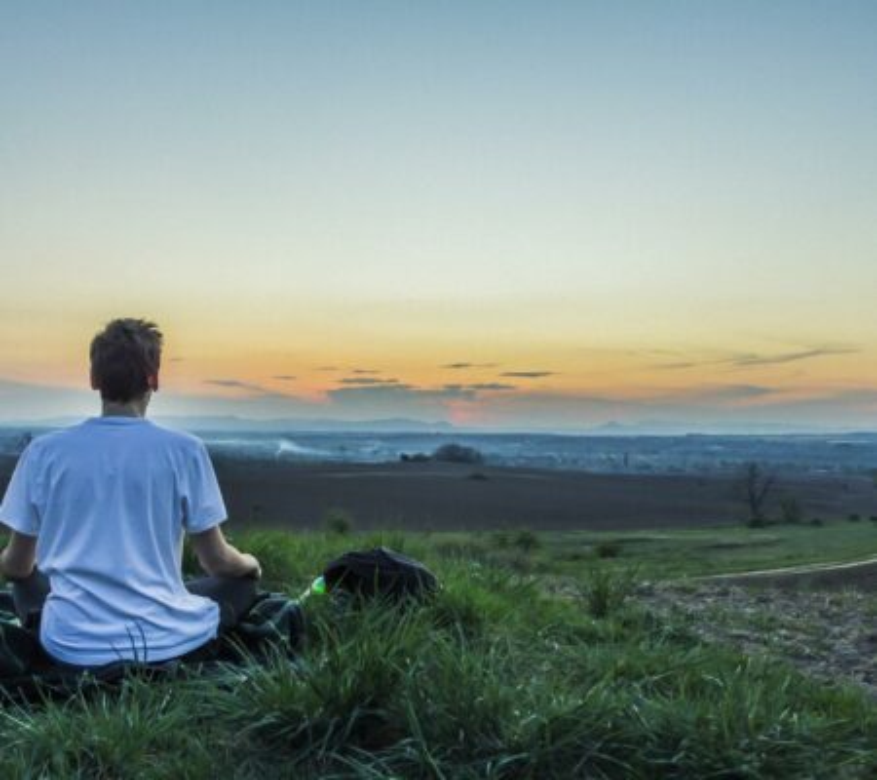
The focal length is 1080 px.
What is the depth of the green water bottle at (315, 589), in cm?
571.9
